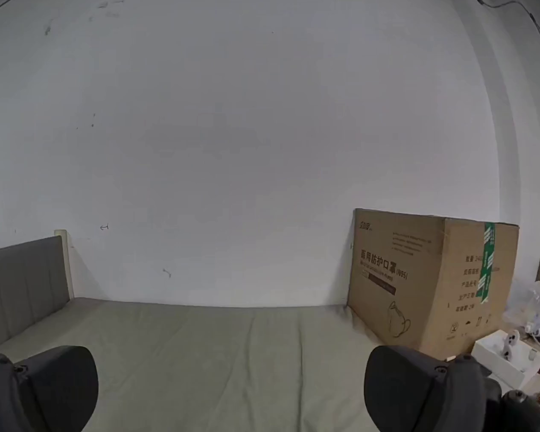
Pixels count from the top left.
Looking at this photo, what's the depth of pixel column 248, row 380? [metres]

Roughly 0.583 m.

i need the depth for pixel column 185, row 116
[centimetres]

Roughly 105.2 cm.

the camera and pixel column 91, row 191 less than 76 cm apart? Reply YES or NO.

NO.

